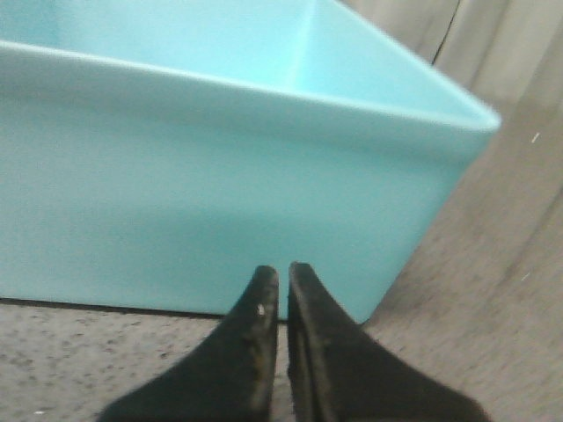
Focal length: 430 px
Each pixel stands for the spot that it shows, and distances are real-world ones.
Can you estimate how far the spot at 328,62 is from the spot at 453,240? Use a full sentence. distance from the spot at 453,240 to the spot at 328,62 is roughly 0.162 m
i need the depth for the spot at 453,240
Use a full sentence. The depth of the spot at 453,240 is 0.295 m.
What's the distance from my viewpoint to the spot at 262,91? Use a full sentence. The distance from the camera to the spot at 262,91 is 0.126 m.
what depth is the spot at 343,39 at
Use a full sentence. The camera is separated from the spot at 343,39 by 0.314 m.
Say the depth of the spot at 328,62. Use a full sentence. The spot at 328,62 has a depth from the camera of 0.339 m.
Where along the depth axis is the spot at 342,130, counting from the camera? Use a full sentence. The camera is separated from the spot at 342,130 by 0.136 m.
